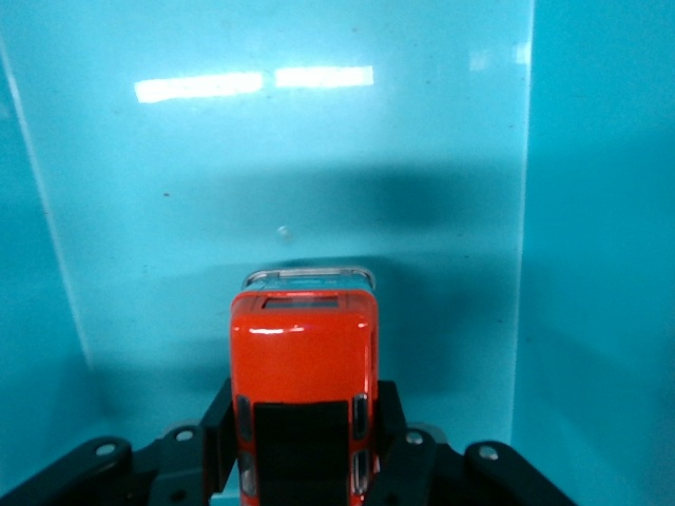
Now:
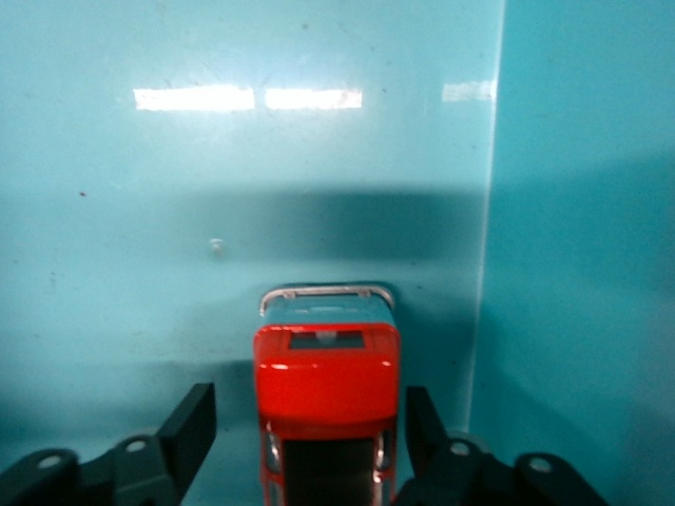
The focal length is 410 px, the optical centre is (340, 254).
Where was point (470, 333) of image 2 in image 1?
[514, 294]
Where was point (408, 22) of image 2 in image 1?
[444, 8]
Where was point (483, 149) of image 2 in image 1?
[519, 122]
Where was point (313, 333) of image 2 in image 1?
moved
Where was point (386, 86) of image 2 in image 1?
[426, 71]
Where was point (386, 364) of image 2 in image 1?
moved
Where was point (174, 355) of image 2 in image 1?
hidden
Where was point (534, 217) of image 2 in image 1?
[574, 183]
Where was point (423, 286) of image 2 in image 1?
[468, 254]
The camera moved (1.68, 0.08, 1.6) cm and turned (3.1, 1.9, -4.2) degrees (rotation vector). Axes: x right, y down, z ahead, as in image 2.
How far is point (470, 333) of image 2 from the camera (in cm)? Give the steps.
Same point in image 1: (514, 294)
Lens distortion: small
With the camera's turn undone = (514, 294) rotated by (-3.1, -1.9, 4.2) degrees = (495, 328)
Shift in x = 495 - 470 = 25 px
Pixels from centre = 495 - 340 = 155 px
Depth = (focal length * move right - pixels from centre * move ahead) / shift = (410 * 1.68 - 155 * 1.6) / 25 = (688.8 - 248) / 25 = 440.8 / 25 = 17.6 cm
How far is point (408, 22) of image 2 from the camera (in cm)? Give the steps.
Same point in image 1: (444, 8)
Lens distortion: small
With the camera's turn undone = (444, 8) rotated by (-3.1, -1.9, 4.2) degrees = (443, 46)
Shift in x = 443 - 408 = 35 px
Pixels from centre = 443 - 340 = 103 px
Depth = (focal length * move right - pixels from centre * move ahead) / shift = (410 * 1.68 - 103 * 1.6) / 35 = (688.8 - 164.8) / 35 = 524 / 35 = 15.0 cm
